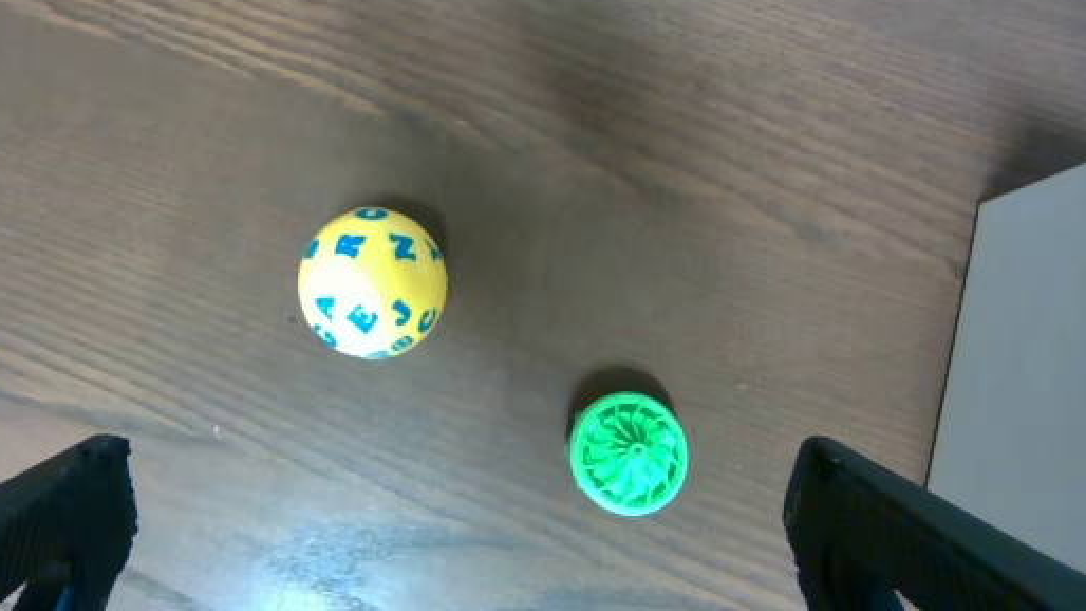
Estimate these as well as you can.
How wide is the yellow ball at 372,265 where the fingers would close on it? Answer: roughly 6.2 cm
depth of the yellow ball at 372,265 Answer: roughly 28.1 cm
